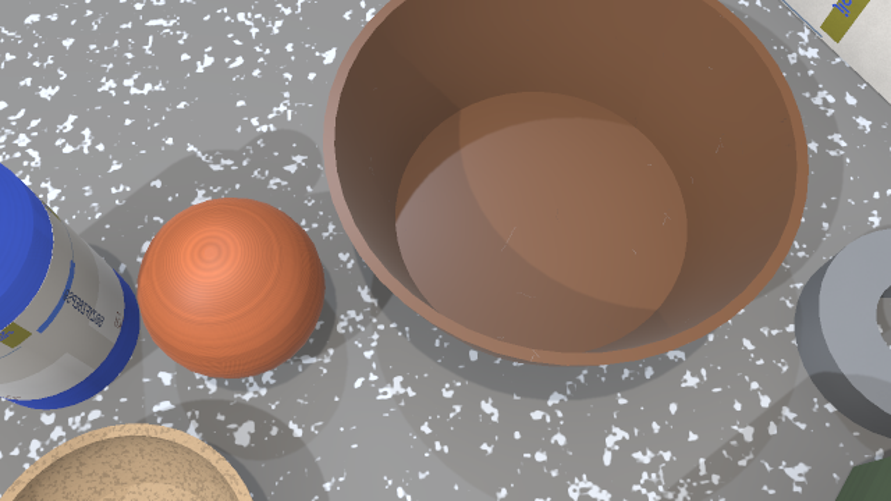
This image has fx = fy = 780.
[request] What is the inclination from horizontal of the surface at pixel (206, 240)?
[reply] Approximately 9 degrees.
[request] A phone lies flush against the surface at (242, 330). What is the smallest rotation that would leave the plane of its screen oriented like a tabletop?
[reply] Approximately 50 degrees.
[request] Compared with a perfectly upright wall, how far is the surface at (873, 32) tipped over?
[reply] Approximately 0 degrees.
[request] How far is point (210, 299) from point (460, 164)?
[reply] Approximately 113 millimeters.
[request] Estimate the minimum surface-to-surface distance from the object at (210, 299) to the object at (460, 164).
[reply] Approximately 15 millimeters.
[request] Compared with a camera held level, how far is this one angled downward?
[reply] Approximately 67 degrees.
